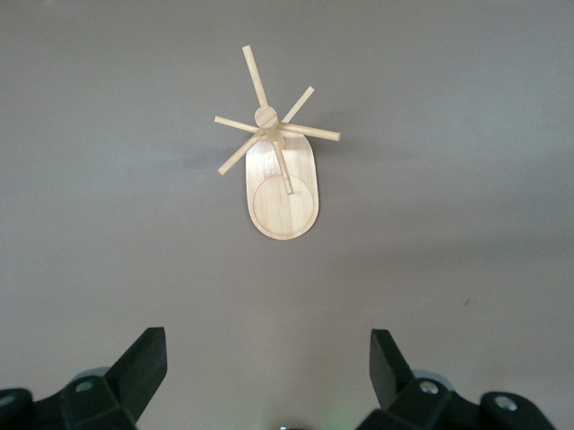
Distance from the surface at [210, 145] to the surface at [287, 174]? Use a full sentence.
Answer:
As the crow flies, the surface at [287, 174] to the surface at [210, 145] is 6.8 in.
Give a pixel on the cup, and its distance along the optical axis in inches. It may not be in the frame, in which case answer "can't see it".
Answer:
can't see it
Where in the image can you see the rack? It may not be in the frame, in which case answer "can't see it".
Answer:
[280, 178]
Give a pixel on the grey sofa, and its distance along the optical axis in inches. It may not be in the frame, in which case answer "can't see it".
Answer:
can't see it
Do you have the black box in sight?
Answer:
No.
